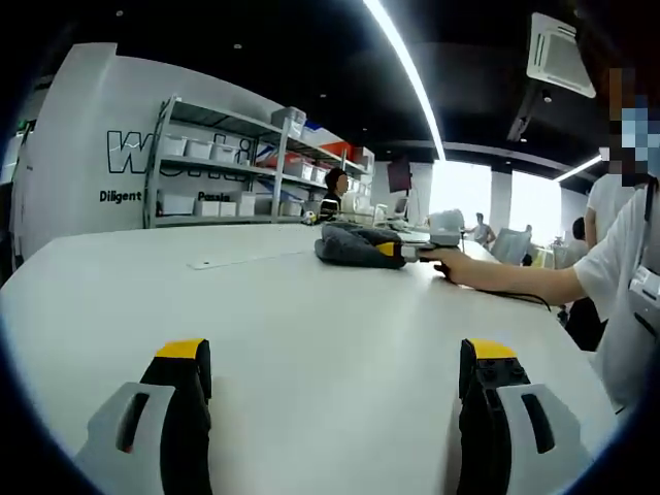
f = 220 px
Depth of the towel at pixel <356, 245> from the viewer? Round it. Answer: approximately 0.5 metres
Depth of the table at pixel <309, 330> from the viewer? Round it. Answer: approximately 0.2 metres
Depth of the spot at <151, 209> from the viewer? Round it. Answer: approximately 1.4 metres
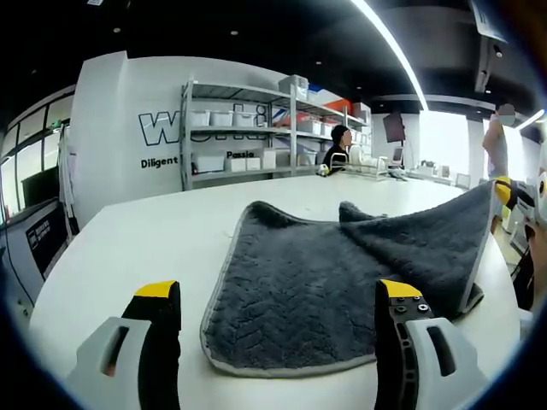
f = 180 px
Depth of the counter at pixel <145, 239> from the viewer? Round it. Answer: approximately 0.3 metres
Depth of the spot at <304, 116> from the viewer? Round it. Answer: approximately 3.5 metres
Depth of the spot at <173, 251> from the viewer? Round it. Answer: approximately 0.3 metres
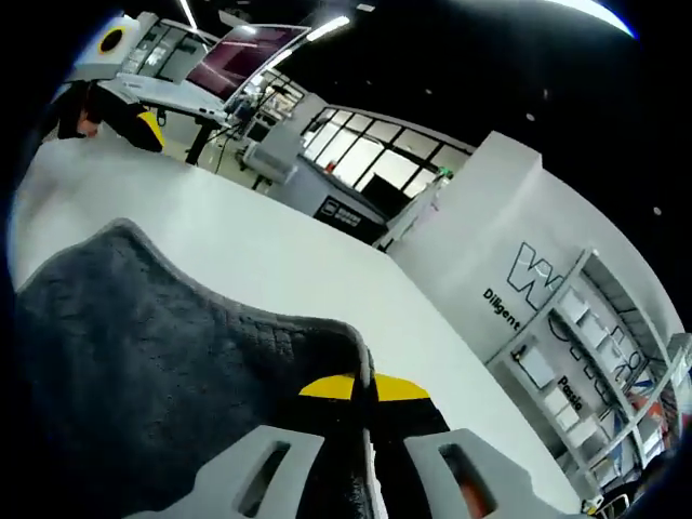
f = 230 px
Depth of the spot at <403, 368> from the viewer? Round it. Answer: approximately 0.3 metres
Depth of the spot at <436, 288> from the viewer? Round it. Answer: approximately 2.4 metres
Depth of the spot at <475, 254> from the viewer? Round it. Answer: approximately 2.2 metres
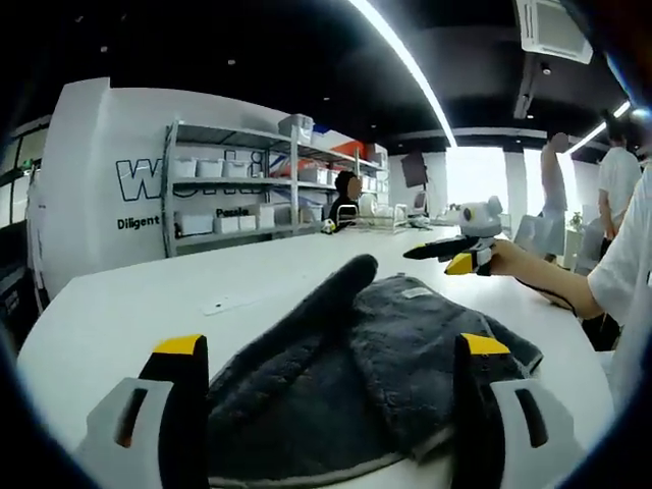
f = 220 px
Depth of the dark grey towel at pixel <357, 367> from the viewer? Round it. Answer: approximately 0.2 metres
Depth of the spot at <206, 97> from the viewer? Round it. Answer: approximately 2.1 metres
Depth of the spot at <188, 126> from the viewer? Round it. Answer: approximately 1.5 metres
